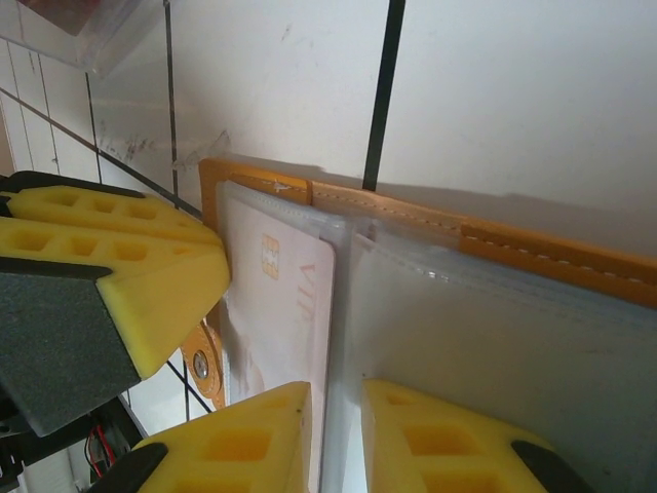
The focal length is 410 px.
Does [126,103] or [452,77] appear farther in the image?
[126,103]

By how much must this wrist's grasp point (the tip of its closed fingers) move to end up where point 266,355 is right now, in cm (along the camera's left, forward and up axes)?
(2.1, 2.9, 0.3)

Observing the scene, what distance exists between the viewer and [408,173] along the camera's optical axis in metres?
0.084

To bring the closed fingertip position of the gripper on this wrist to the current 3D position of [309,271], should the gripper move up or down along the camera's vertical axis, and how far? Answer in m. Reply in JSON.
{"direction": "up", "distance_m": 0.029}

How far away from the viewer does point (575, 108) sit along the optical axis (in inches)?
2.38

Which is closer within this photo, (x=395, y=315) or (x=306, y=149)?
(x=395, y=315)

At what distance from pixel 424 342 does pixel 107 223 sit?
0.100 metres

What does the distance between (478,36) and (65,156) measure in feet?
0.996

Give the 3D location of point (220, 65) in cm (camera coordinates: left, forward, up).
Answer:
(3.3, 12.4, 5.7)

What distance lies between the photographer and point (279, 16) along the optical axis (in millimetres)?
101

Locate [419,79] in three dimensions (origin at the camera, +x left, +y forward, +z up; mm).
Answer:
(-18, 78, 33)

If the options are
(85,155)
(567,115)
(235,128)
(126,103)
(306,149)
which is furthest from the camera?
(85,155)

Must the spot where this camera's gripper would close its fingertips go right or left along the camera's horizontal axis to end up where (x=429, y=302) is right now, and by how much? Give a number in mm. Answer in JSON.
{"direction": "right", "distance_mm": 17}

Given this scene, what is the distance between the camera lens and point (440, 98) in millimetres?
76

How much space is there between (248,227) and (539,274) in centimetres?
7.9

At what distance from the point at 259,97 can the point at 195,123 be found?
40 millimetres

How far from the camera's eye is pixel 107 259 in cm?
10.6

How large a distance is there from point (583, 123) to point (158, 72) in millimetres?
148

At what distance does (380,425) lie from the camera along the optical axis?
0.069 meters

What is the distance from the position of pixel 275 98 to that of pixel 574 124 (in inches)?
2.90

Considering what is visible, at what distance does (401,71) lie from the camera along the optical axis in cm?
8.0

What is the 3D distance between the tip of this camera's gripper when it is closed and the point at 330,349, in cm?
1.2

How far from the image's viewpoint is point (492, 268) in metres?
0.072

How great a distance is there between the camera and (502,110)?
68 millimetres

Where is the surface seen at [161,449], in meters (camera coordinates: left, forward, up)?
(0.026, 0.062, -0.031)

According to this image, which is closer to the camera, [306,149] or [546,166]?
[546,166]

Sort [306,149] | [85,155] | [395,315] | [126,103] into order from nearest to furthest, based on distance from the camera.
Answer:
[395,315] → [306,149] → [126,103] → [85,155]
